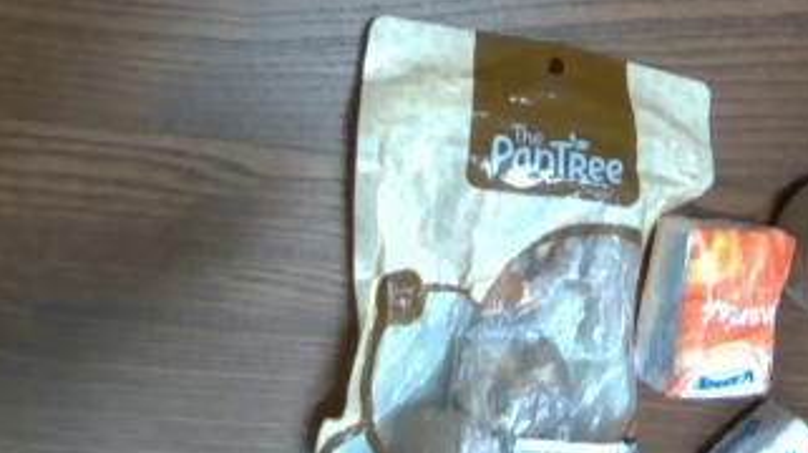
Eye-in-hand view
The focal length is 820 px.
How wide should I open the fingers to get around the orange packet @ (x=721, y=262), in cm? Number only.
5.4
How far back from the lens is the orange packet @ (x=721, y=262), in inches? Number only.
13.1
